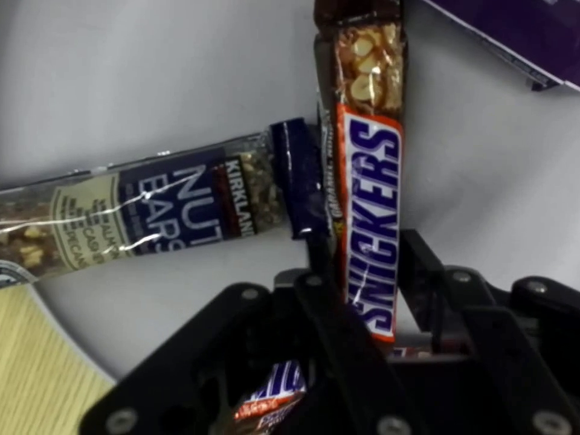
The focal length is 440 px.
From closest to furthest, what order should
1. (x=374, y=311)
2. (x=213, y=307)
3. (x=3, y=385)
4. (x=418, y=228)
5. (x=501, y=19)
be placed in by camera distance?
(x=213, y=307)
(x=501, y=19)
(x=374, y=311)
(x=418, y=228)
(x=3, y=385)

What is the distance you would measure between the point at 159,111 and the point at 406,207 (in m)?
0.104

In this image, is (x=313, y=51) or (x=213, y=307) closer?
(x=213, y=307)

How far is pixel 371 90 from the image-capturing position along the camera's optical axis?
13.8 cm

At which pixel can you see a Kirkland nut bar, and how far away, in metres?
(146, 217), 0.153 metres

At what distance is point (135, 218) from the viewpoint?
0.153m

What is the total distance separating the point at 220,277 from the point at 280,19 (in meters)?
0.104

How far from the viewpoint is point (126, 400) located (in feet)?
0.271

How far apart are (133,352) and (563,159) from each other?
195mm

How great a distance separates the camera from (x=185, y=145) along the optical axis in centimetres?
17.1

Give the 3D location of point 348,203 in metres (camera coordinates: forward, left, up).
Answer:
(0.146, -0.019, 0.005)

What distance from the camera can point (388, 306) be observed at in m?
0.157

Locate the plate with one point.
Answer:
(496,212)

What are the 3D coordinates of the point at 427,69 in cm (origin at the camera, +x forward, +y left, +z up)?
(16.2, -5.0, 5.4)

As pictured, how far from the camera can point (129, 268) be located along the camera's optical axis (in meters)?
0.187

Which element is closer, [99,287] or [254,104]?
[254,104]

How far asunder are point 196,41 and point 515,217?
141 mm

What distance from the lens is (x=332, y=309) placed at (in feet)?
0.350

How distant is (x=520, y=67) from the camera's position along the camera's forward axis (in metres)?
0.148

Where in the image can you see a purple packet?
(563, 36)
